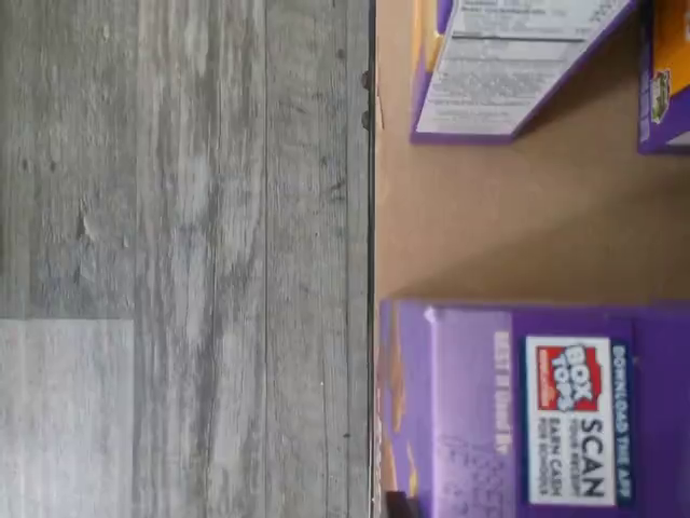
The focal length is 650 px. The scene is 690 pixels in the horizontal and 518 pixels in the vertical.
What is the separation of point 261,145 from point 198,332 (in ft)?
0.377

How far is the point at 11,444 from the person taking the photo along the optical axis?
0.377m

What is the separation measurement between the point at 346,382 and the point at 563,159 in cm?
17.0

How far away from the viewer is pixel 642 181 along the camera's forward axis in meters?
0.303

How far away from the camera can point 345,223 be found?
14.88 inches

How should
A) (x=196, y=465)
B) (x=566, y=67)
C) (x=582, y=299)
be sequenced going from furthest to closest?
(x=196, y=465) > (x=582, y=299) > (x=566, y=67)

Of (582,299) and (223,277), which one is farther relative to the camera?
(223,277)

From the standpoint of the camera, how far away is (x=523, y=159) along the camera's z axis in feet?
1.000

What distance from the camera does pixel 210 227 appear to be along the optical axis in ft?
1.242

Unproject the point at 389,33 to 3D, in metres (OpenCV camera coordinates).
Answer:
(0.017, -0.112, 0.309)

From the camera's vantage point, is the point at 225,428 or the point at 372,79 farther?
the point at 225,428

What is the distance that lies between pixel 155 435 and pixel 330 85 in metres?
0.226

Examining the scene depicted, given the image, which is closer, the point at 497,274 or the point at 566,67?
the point at 566,67

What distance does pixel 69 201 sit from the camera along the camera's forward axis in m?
0.380

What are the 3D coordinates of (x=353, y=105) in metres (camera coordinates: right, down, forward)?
(-0.001, -0.097, 0.380)

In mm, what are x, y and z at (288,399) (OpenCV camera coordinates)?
(-38, 74, 375)

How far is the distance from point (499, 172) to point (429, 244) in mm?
47

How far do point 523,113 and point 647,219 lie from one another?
9.3 cm

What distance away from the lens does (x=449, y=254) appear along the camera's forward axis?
306mm

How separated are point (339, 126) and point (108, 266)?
15.6 cm

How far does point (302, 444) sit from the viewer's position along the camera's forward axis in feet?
1.228

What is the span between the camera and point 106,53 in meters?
0.382

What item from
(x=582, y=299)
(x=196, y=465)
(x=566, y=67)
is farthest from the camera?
(x=196, y=465)
